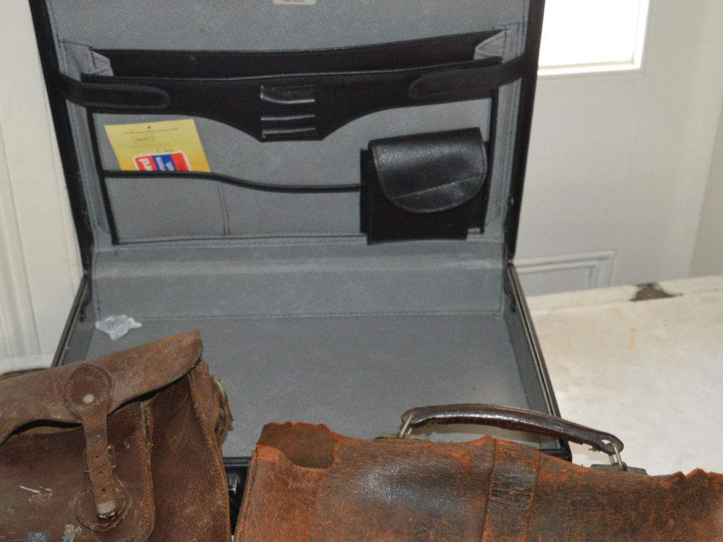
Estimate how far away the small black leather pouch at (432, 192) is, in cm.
116.8
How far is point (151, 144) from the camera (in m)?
1.18
